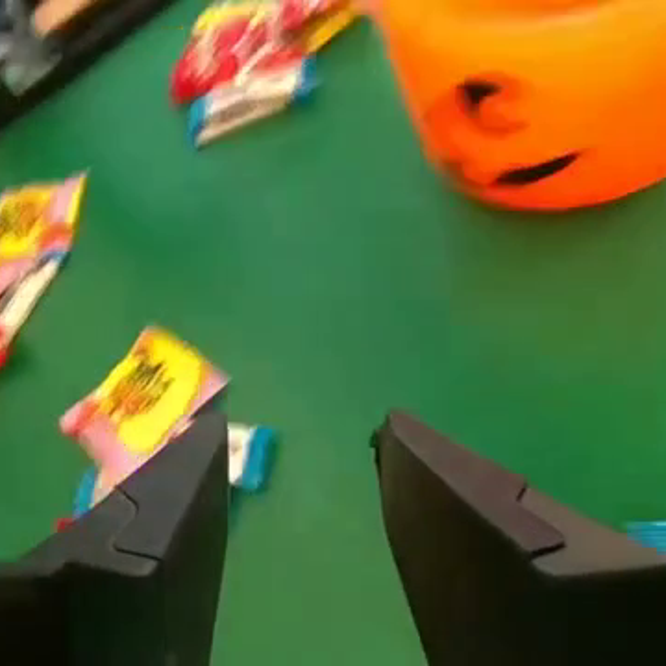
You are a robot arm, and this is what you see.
What's the fingertip-to-target distance if the target is the orange pumpkin-face bucket at (572, 95)?
roughly 0.201 m
